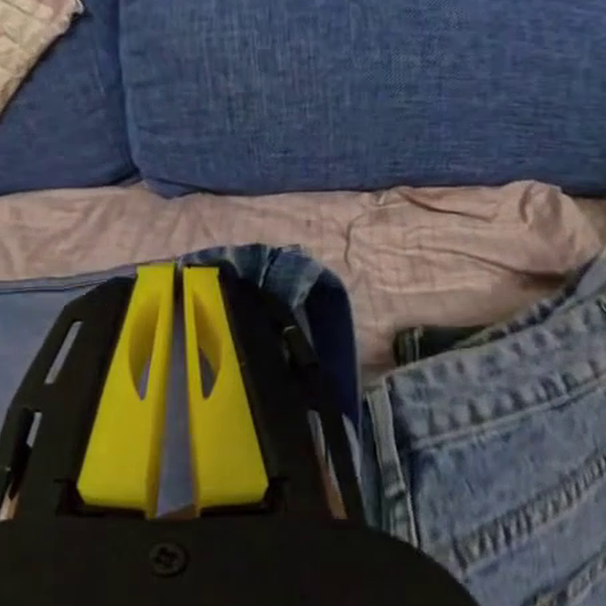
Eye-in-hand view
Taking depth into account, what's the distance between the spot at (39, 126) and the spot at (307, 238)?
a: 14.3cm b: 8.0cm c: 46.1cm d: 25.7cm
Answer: c: 46.1cm
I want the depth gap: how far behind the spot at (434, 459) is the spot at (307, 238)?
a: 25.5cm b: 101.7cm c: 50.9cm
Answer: a: 25.5cm
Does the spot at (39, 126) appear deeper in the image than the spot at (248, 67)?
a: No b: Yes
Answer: b: Yes
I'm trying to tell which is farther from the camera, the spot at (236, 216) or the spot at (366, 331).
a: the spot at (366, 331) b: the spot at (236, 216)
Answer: b: the spot at (236, 216)
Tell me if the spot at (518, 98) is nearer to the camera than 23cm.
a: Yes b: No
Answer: b: No
